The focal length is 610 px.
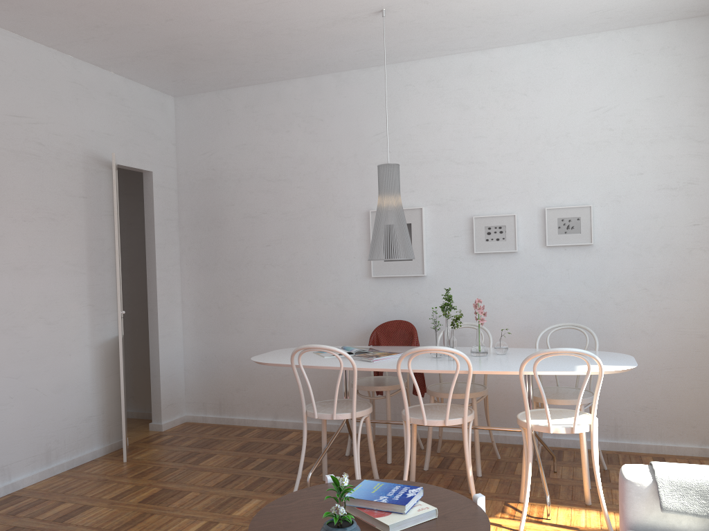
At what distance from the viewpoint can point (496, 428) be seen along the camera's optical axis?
361 cm

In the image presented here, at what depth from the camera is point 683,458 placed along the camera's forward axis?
160 inches

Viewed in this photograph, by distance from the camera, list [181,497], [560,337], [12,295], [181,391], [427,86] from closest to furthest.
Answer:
[181,497]
[12,295]
[560,337]
[427,86]
[181,391]

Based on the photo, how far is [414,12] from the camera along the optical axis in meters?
3.81

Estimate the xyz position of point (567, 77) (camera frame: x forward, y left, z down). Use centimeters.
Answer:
(433, -150, -140)

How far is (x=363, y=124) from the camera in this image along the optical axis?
487 centimetres

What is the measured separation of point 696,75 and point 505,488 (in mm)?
2950

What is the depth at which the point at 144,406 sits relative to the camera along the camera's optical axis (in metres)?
5.68

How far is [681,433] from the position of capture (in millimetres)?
4129

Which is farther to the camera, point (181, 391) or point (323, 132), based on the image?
point (181, 391)

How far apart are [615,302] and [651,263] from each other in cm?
35

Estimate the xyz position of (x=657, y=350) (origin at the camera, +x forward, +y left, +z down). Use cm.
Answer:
(417, -206, 50)

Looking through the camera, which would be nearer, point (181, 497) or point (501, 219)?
point (181, 497)

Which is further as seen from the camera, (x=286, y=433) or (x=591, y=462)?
(x=286, y=433)

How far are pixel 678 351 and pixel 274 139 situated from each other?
3449 millimetres

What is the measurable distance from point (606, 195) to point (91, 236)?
370cm

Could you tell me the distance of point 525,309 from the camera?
14.7ft

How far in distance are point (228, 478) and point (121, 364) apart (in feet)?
3.80

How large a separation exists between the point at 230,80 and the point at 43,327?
2417 millimetres

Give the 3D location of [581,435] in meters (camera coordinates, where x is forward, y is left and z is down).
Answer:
(3.27, -1.21, 0.85)

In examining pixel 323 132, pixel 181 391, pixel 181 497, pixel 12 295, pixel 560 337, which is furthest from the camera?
pixel 181 391

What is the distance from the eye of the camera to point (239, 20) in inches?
152

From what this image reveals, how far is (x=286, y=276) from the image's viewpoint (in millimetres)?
5133
